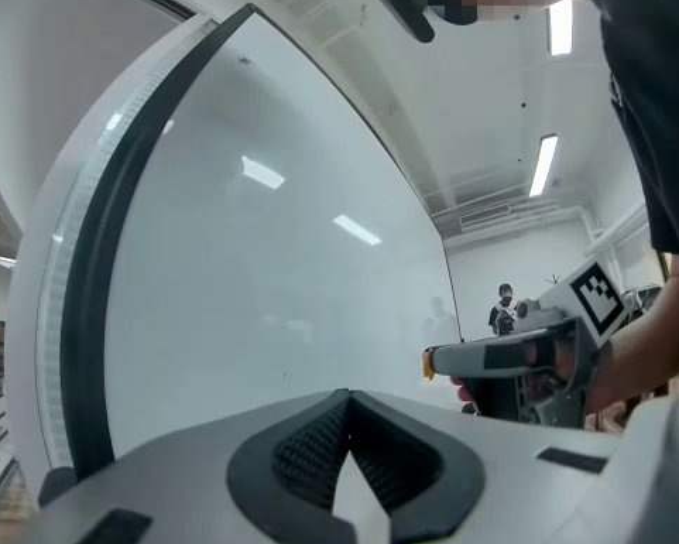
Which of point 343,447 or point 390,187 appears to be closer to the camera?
point 343,447

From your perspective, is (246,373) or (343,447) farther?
(246,373)

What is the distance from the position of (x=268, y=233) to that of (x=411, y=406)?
0.167 meters

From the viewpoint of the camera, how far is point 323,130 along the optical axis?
31.1 cm

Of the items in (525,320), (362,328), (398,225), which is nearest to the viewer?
(525,320)

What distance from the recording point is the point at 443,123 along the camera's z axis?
85.38 inches

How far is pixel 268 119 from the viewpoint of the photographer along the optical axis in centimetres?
21.3

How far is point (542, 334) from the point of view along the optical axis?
0.446ft

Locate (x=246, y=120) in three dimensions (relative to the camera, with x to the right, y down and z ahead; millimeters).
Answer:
(-95, -155, 185)

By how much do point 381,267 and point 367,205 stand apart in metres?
0.116

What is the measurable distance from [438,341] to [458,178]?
11.237 feet

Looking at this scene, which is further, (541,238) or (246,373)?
(541,238)

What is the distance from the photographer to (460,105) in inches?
74.95

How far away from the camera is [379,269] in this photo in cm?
35.6

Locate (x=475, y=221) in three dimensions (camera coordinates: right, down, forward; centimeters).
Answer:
(248.8, -96.9, 348.5)

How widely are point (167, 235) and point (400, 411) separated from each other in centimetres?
16.0

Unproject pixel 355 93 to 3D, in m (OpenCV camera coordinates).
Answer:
(0.146, -1.872, 1.884)

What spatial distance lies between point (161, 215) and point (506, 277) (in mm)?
4550

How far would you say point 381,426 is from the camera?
7.5 centimetres

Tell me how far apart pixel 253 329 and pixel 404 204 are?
57.5 centimetres

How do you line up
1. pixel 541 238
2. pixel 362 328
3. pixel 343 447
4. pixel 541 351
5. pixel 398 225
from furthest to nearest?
1. pixel 541 238
2. pixel 398 225
3. pixel 362 328
4. pixel 541 351
5. pixel 343 447

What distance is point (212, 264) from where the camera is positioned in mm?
135

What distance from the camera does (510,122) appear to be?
1966 mm
